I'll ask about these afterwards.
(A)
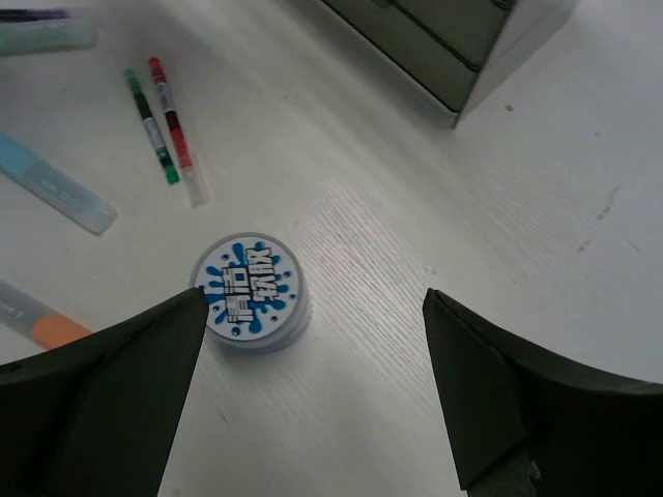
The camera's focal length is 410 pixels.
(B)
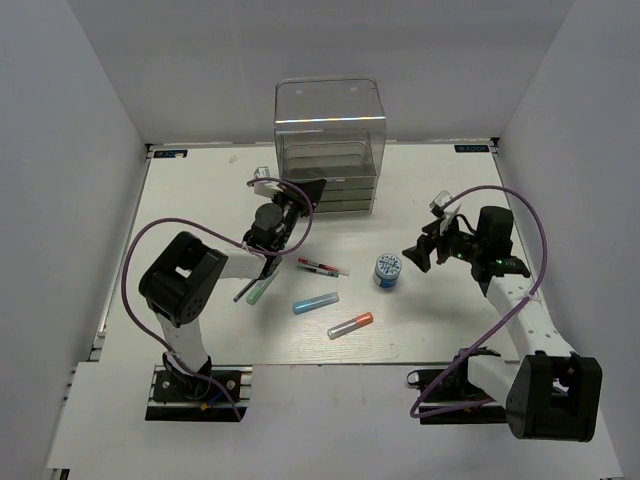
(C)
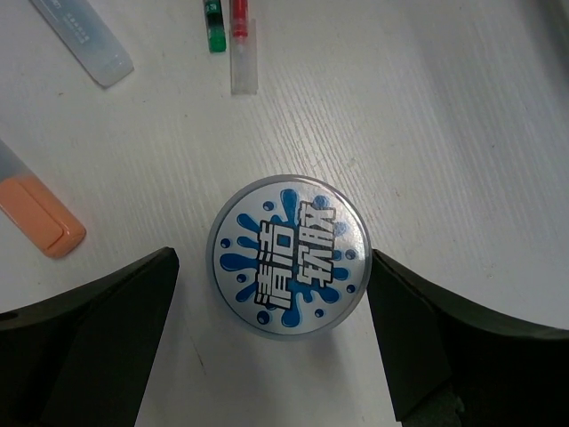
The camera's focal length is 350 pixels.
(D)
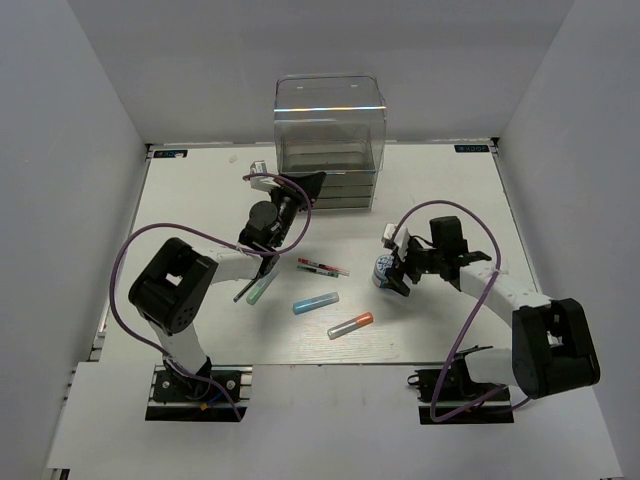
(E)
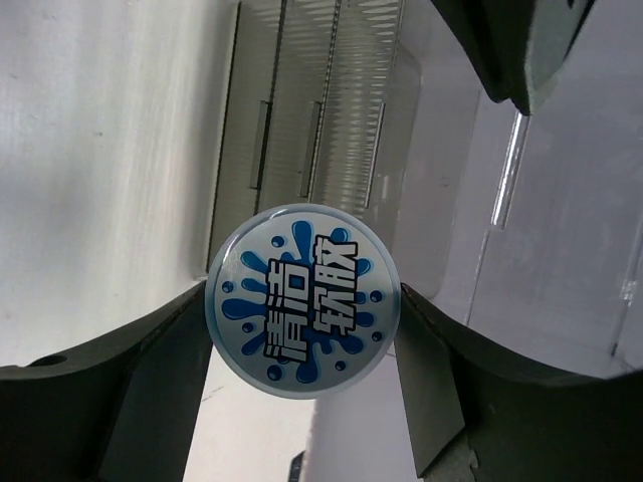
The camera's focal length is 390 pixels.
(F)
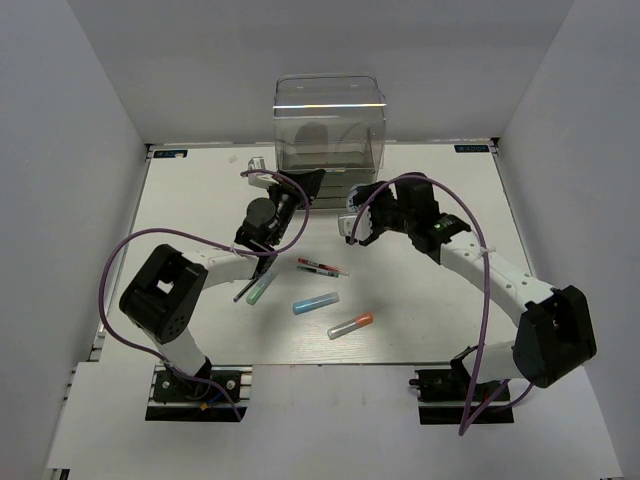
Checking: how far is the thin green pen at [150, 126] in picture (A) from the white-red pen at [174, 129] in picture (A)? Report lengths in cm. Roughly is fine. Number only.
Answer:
2
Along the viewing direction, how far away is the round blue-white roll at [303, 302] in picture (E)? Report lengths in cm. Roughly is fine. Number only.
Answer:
12
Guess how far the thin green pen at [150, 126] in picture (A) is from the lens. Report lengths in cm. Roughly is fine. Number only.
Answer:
32
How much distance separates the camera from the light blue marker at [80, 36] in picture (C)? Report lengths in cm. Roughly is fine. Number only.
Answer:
19
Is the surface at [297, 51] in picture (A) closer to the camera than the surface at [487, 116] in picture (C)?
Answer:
No
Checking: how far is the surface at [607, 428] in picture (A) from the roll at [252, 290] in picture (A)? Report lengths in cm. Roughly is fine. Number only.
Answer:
19
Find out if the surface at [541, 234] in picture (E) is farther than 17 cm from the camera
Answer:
Yes
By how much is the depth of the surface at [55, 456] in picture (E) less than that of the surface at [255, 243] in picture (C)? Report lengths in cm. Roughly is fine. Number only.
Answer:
7
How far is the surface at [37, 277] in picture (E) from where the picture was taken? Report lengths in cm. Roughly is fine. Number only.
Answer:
25
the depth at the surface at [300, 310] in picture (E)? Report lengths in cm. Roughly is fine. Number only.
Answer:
12
